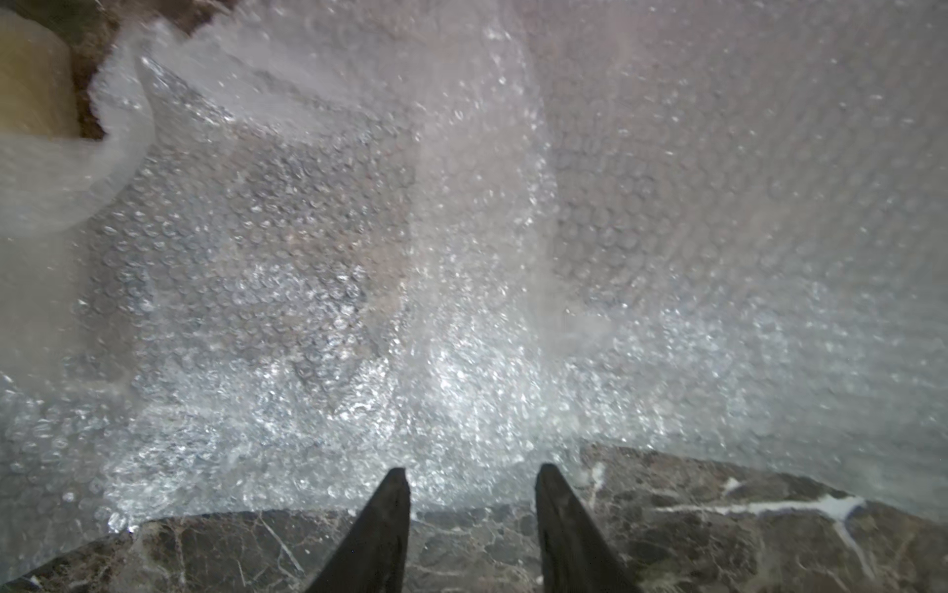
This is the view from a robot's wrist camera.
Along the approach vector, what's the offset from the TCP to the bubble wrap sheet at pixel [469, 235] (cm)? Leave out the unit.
13.4
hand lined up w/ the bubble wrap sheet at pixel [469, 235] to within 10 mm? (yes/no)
No
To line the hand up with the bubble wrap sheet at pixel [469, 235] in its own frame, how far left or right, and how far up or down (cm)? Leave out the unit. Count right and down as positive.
-0.3, -2.7
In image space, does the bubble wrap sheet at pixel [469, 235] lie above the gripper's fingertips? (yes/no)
Yes
